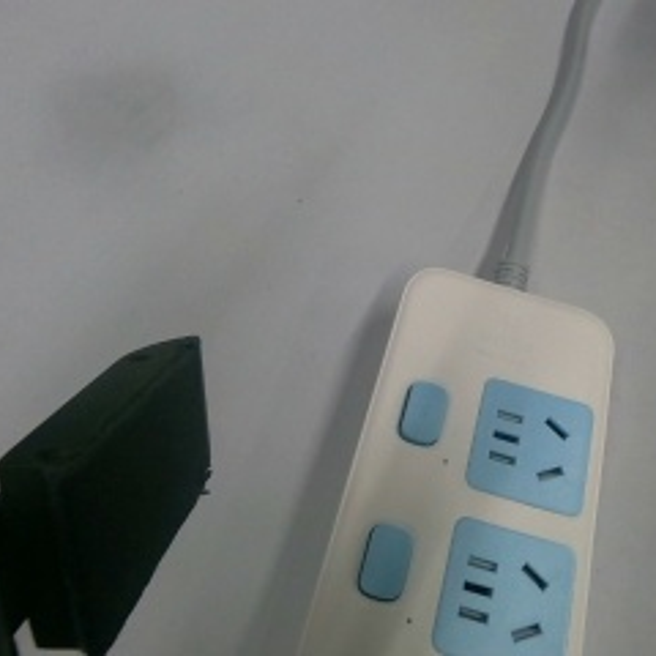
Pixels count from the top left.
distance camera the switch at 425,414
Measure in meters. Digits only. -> 0.173
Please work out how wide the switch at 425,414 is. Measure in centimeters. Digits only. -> 1.3
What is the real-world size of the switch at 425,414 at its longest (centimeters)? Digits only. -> 1.9
